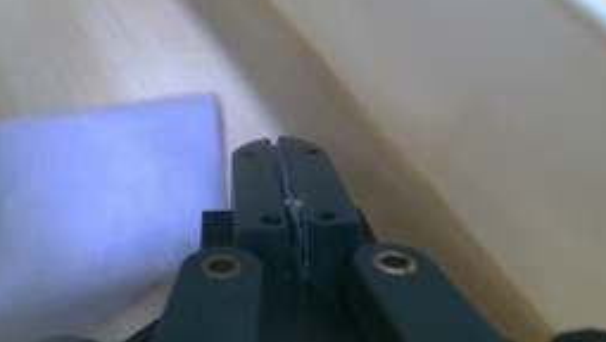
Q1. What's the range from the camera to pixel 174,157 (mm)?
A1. 117mm

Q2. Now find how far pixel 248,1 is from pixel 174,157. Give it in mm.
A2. 81mm

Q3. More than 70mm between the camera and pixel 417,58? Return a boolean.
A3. True

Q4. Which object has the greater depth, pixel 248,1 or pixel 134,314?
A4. Pixel 248,1

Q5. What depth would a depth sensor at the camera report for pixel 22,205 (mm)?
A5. 109mm

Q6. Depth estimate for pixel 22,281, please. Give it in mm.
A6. 103mm

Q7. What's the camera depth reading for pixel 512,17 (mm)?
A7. 85mm

